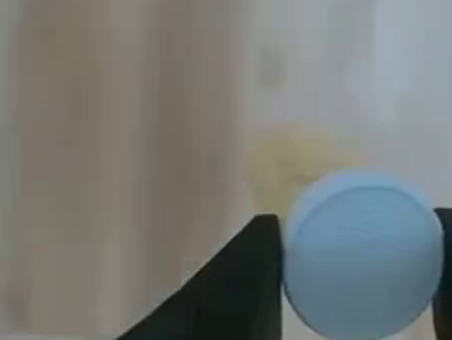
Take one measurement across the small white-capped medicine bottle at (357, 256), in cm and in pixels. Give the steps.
Physical size ≈ 2.3 cm
Edge pixels: (285, 256), (443, 256)
Apparent size = 443 − 285 = 158 px
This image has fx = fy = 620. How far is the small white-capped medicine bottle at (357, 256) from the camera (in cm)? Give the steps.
Distance from the camera = focal length × physical size ÷ apparent size = 620 × 2.3 ÷ 158 = 9.0 cm
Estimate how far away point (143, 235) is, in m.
0.230
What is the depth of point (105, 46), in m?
0.222
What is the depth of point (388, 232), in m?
0.092
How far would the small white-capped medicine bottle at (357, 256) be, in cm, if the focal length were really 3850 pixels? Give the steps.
Distance from the camera = focal length × physical size ÷ apparent size = 3850 × 2.3 ÷ 158 = 56.0 cm
